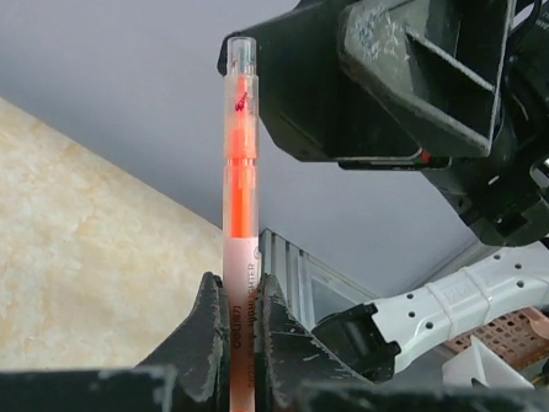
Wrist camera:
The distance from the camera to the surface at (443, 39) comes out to 7 inches.
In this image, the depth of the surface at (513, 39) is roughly 10 inches.
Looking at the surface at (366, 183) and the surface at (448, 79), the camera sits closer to the surface at (448, 79).
